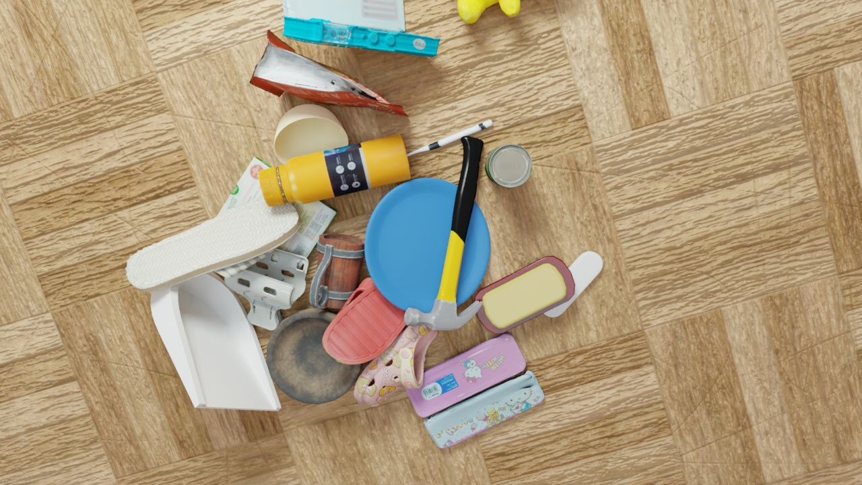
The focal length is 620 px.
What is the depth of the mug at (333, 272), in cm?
102.2
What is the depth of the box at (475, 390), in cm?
108.0
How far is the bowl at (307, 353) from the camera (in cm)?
106.2
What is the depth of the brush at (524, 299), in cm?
103.9
